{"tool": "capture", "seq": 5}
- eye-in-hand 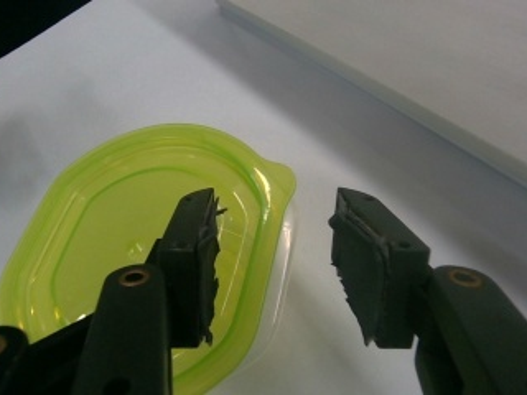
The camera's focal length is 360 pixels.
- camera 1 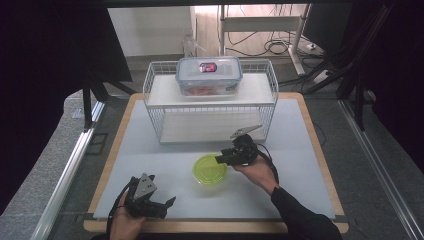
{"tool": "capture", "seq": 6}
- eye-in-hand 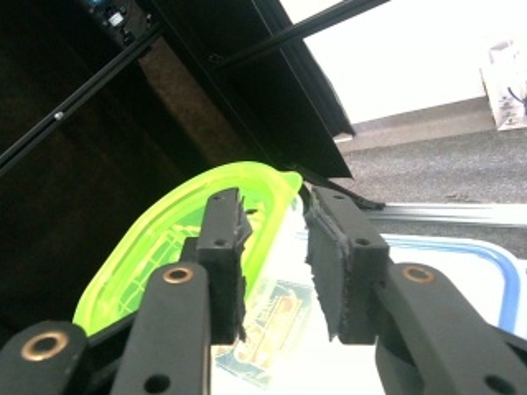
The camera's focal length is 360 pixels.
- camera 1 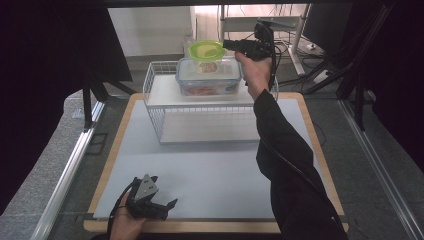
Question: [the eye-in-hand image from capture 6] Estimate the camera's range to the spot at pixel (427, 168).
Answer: ~150.6 centimetres

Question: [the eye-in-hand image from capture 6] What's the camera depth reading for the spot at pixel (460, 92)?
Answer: ~149.9 centimetres

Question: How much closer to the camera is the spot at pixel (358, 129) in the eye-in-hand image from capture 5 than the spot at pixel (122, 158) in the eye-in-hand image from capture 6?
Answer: 101.6 centimetres

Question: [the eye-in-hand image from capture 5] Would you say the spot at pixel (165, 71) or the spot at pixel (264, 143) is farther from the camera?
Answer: The spot at pixel (165, 71)

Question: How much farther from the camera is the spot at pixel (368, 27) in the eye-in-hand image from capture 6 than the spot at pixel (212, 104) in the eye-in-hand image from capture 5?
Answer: 126.9 centimetres

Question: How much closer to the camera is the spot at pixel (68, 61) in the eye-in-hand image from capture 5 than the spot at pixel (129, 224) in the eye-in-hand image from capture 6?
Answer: 94.1 centimetres

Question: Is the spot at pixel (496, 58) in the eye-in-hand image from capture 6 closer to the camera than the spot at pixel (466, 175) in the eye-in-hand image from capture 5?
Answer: Nope

